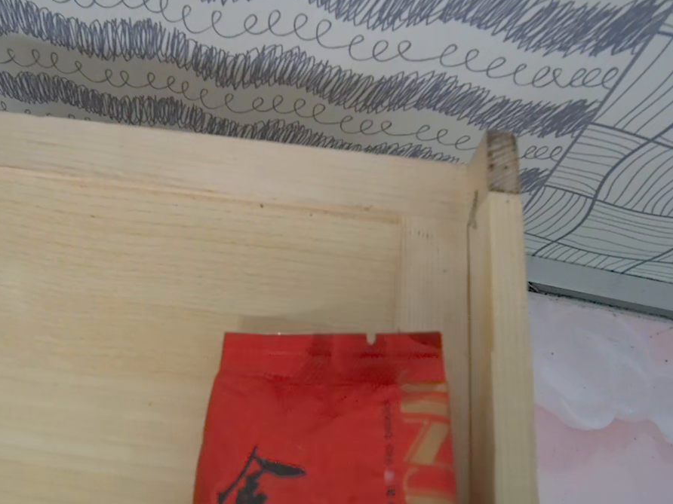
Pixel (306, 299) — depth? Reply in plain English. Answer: I'd estimate 13.6cm.
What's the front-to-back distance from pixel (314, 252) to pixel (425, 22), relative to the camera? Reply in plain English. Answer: About 11.1cm.
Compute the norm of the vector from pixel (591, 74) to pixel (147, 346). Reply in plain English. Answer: Around 24.3cm.
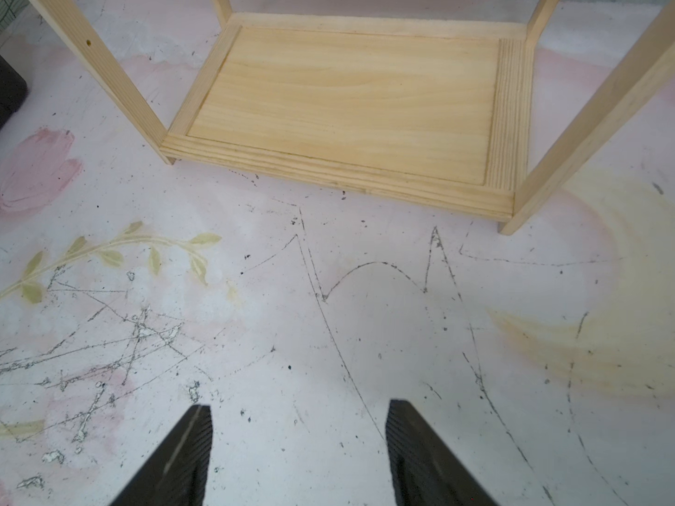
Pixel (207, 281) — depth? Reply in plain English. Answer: I'd estimate 24.3cm.
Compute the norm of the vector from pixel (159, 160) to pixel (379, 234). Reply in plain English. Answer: Around 22.8cm.
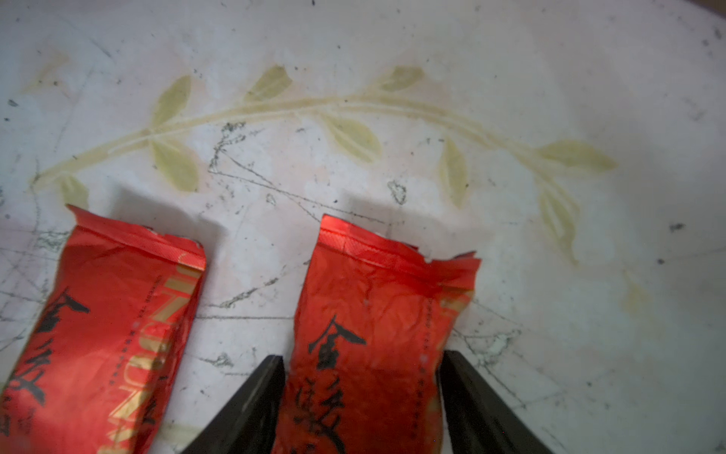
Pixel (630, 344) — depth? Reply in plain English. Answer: I'd estimate 9.3cm.
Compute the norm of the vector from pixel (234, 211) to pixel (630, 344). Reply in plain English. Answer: Around 16.0cm.
